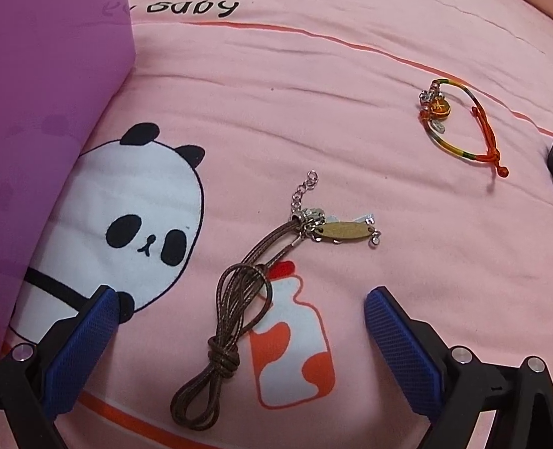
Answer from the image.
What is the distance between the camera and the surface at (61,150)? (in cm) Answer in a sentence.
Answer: In this image, the depth of the surface at (61,150) is roughly 11.0 cm.
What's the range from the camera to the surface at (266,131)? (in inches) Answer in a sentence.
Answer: Seen from the camera, the surface at (266,131) lies at a depth of 5.6 in.
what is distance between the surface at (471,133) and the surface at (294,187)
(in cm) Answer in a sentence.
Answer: Taking depth into account, the surface at (471,133) and the surface at (294,187) are 12.8 cm apart.
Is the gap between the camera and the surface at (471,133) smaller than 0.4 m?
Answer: Yes
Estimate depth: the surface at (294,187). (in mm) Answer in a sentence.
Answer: The surface at (294,187) lies at roughly 129 mm from the camera.
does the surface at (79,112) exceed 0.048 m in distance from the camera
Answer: Yes
